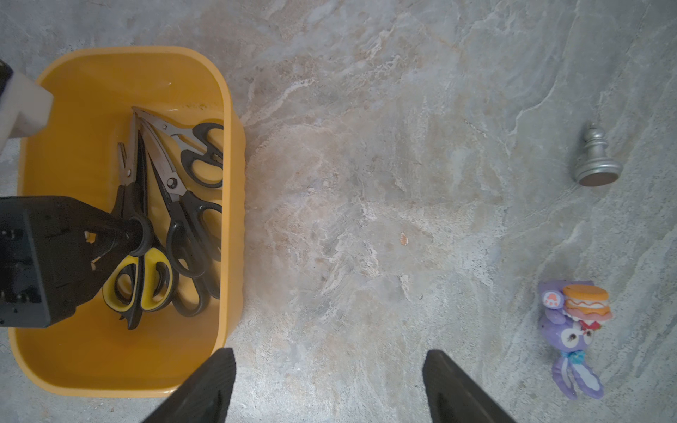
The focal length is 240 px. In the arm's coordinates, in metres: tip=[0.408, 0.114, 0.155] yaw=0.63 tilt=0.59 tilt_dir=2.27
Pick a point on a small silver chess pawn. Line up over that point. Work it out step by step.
Small silver chess pawn: at (600, 169)
Where the gripper would land: (335, 298)
Offset right in the image ≈ 0.233 m
Offset up in the image ≈ 0.112 m
Image right, in the arm's axes = (cos(yaw), sin(yaw)) = (cos(0.63), sin(0.63)) = (0.808, 0.589)
Image up, in the arm's axes = (-sin(yaw), cos(yaw)) = (-0.589, 0.808)
Move = offset right × image right + offset up × image up = 0.233 × (0.808, 0.589) + 0.112 × (-0.589, 0.808) = (0.122, 0.228) m
New position = tip + move = (0.408, 0.114) + (0.122, 0.228) = (0.530, 0.342) m
Distance to move = √(0.122² + 0.228²) = 0.259 m
Already lined up (within 0.02 m)? 0.259 ≥ 0.02, so no
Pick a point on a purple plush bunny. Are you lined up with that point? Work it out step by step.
Purple plush bunny: at (569, 337)
Where the gripper would land: (335, 298)
Offset right in the image ≈ 0.197 m
Offset up in the image ≈ -0.021 m
Image right, in the arm's axes = (cos(yaw), sin(yaw)) = (cos(0.63), sin(0.63)) = (0.808, 0.589)
Image up, in the arm's axes = (-sin(yaw), cos(yaw)) = (-0.589, 0.808)
Move = offset right × image right + offset up × image up = 0.197 × (0.808, 0.589) + (-0.021) × (-0.589, 0.808) = (0.172, 0.099) m
New position = tip + move = (0.408, 0.114) + (0.172, 0.099) = (0.580, 0.213) m
Distance to move = √(0.172² + 0.099²) = 0.198 m
Lined up (within 0.02 m)? 0.198 ≥ 0.02, so no
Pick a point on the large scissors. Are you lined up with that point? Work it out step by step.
Large scissors: at (210, 154)
Where the gripper would land: (335, 298)
Offset right in the image ≈ -0.129 m
Offset up in the image ≈ 0.134 m
Image right, in the arm's axes = (cos(yaw), sin(yaw)) = (cos(0.63), sin(0.63)) = (0.808, 0.589)
Image up, in the arm's axes = (-sin(yaw), cos(yaw)) = (-0.589, 0.808)
Move = offset right × image right + offset up × image up = -0.129 × (0.808, 0.589) + 0.134 × (-0.589, 0.808) = (-0.183, 0.032) m
New position = tip + move = (0.408, 0.114) + (-0.183, 0.032) = (0.225, 0.146) m
Distance to move = √((-0.183)² + 0.032²) = 0.186 m
Lined up (within 0.02 m)? 0.186 ≥ 0.02, so no
